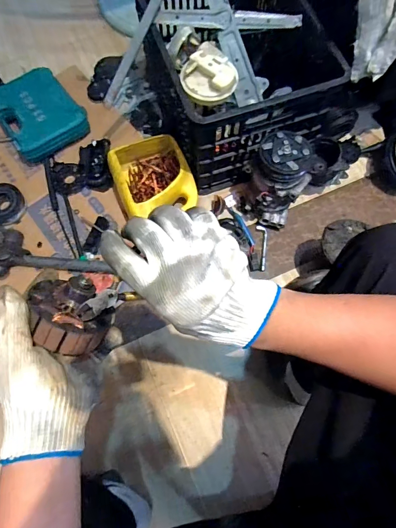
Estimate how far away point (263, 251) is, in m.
0.851
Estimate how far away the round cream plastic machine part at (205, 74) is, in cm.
71.7
